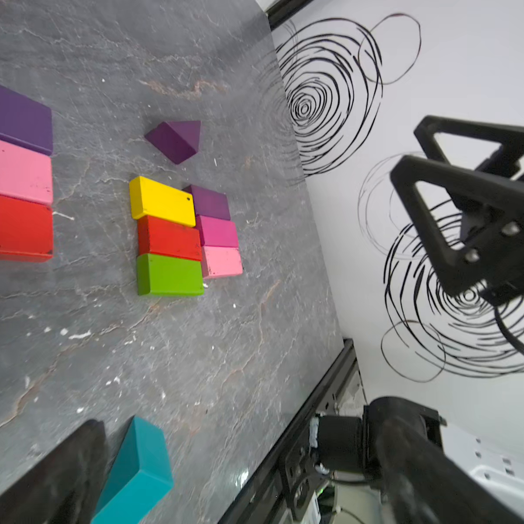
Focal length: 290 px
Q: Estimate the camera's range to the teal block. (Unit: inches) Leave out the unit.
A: 6.8
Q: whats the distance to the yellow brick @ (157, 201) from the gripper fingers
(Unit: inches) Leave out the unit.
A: 7.6
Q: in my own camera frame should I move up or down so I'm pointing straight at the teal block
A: down
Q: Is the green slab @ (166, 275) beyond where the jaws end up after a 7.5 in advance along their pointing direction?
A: No
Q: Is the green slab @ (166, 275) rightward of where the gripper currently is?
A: No
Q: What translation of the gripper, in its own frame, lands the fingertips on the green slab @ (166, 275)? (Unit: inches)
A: left by 2.3, down by 1.0, forward by 5.7
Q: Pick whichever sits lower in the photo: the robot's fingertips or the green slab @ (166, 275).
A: The robot's fingertips
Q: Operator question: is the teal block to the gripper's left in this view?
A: Yes
